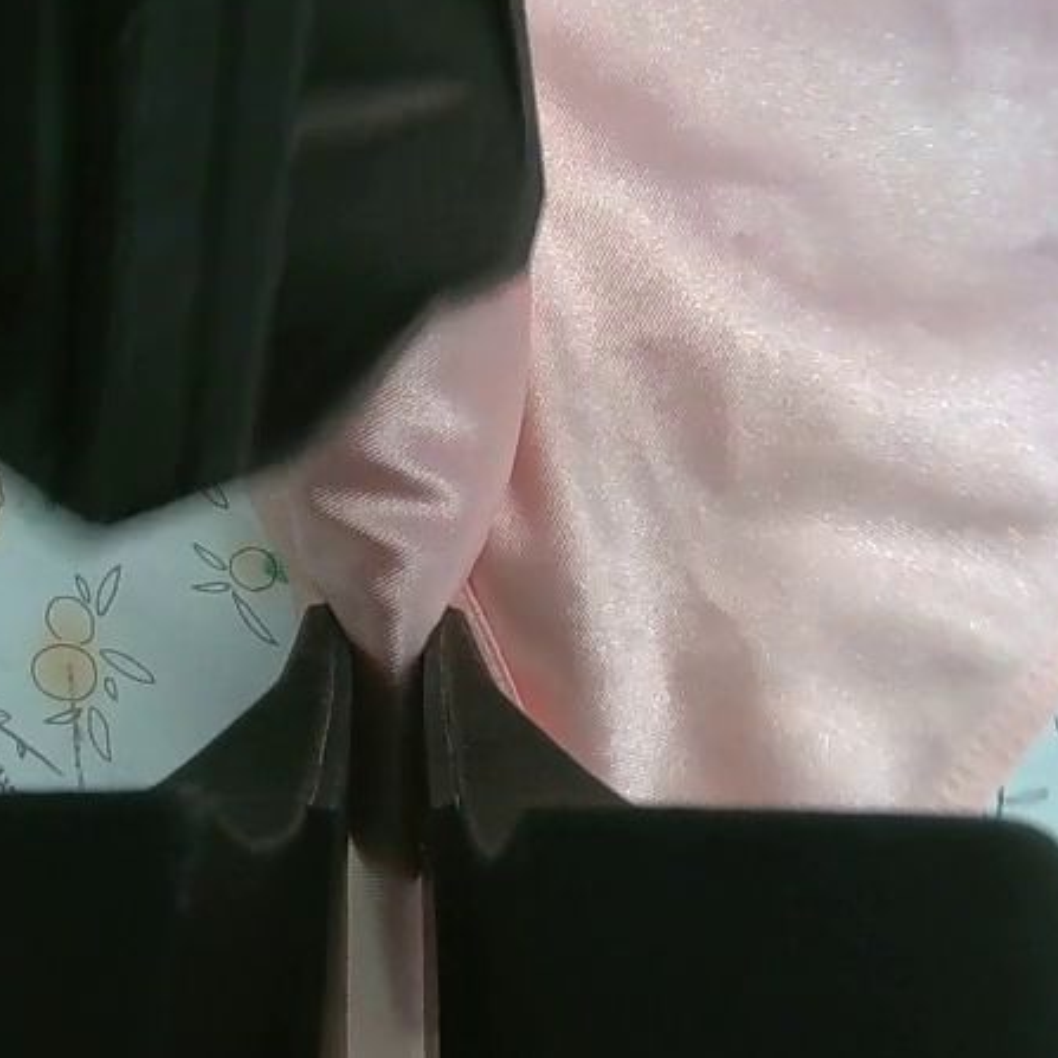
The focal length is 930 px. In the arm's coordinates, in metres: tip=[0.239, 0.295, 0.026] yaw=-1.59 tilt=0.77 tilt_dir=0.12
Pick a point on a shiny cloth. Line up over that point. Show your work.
Shiny cloth: at (777, 488)
Where the gripper would land: (404, 615)
Error right in the image ≈ 0.060 m
Error up in the image ≈ 0.022 m
Image right, in the arm's axes = (cos(yaw), sin(yaw)) = (cos(-1.59), sin(-1.59)) = (-0.019, -1.000)
Image up, in the arm's axes = (-sin(yaw), cos(yaw)) = (1.000, -0.019)
Move = error right · image right + error up · image up = 0.060 · (-0.019, -1.000) + 0.022 · (1.000, -0.019) = (0.021, -0.060) m
New position = tip + move = (0.239, 0.295) + (0.021, -0.060) = (0.260, 0.235) m
Length of the move = √(0.021² + (-0.060)²) = 0.064 m
Lined up before the move (within 0.02 m)? 0.064 ≥ 0.02, so no
